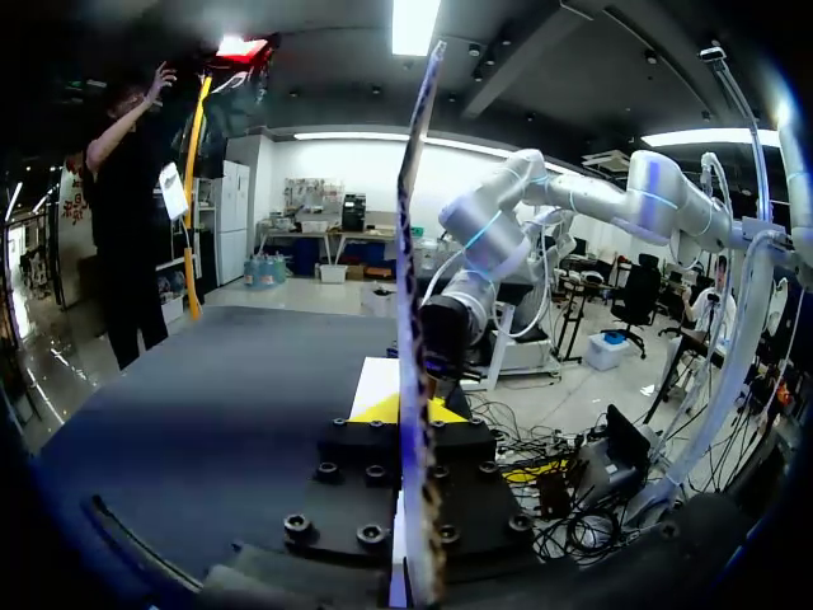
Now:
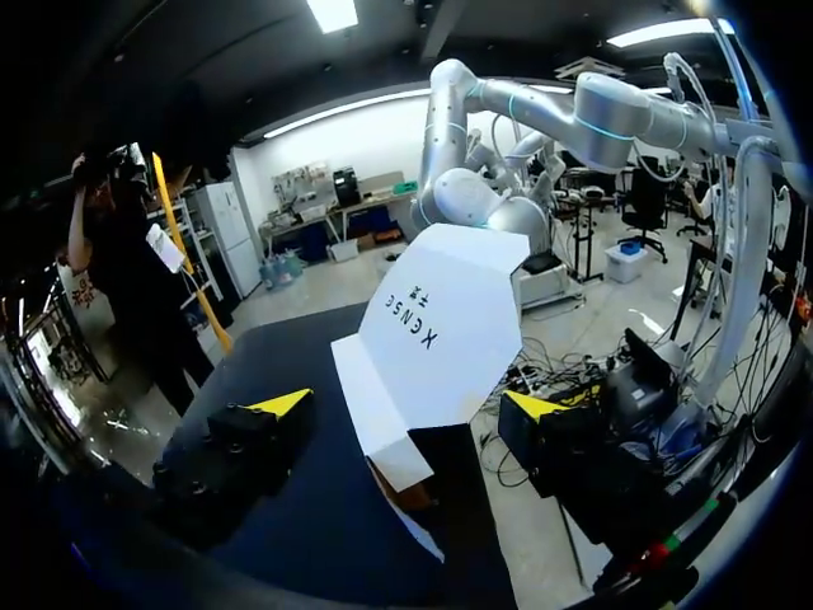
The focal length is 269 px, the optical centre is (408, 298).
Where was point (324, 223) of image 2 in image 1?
[321, 240]
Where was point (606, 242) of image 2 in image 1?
[589, 330]
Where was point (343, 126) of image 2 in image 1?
[370, 153]
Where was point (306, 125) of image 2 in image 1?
[337, 139]
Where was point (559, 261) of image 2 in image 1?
[545, 335]
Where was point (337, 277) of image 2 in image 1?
[317, 297]
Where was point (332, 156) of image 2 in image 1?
[349, 178]
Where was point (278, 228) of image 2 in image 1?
[276, 229]
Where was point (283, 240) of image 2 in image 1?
[276, 244]
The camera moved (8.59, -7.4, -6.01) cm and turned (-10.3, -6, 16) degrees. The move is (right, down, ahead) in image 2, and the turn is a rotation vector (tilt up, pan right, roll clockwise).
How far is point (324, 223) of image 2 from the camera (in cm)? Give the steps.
Match in image 1: (321, 240)
Lens distortion: small
With the camera's turn undone = (321, 240) rotated by (10.3, 6, -16) degrees = (328, 214)
Shift in y = 214 - 223 = -9 px, too small to triangulate
Estimated depth ≈ 432.2 cm
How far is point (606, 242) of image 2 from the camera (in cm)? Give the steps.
Match in image 1: (589, 330)
Lens distortion: too large to triangulate
Estimated depth ≈ 268.4 cm
